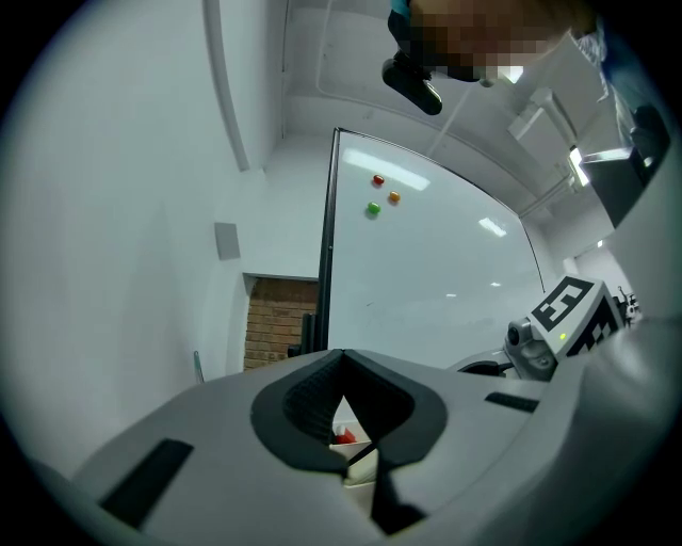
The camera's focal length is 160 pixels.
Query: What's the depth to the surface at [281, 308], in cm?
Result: 99 centimeters
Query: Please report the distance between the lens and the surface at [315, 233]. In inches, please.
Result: 42 inches
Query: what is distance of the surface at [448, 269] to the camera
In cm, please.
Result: 32 centimeters
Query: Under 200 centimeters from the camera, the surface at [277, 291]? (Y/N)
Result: Y
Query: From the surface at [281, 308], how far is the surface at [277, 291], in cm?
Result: 12 centimeters
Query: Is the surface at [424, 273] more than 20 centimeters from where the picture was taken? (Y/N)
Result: Y
